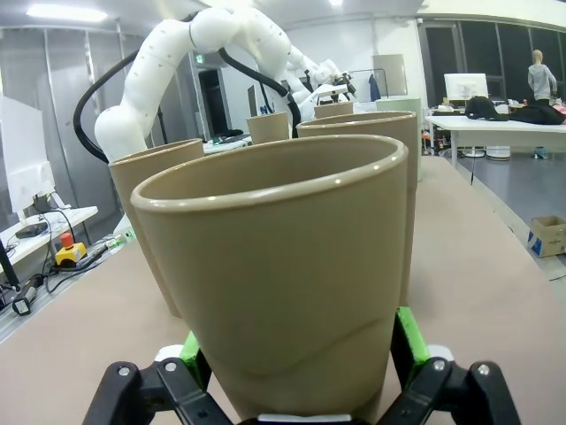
[INFO] estimated 3D distance, the point at column 485, row 278 to the point at column 34, row 150: 58.3 inches
[INFO] the point at column 77, row 169 camera distance: 130.3 inches
[INFO] Euclidean distance the point at column 414, row 261 to the point at column 352, row 191: 11.4 inches
[INFO] the point at column 485, row 278 z-depth: 10.2 inches
